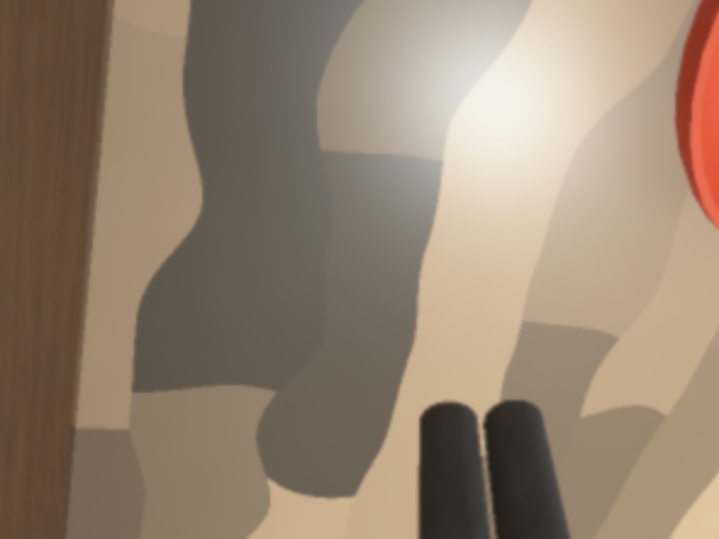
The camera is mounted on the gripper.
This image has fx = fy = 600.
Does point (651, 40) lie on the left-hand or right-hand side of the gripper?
It's right for point (651, 40).
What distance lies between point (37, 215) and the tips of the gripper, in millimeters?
253 mm in a straight line.
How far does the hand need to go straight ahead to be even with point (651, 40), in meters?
0.109 m from the fingertips.
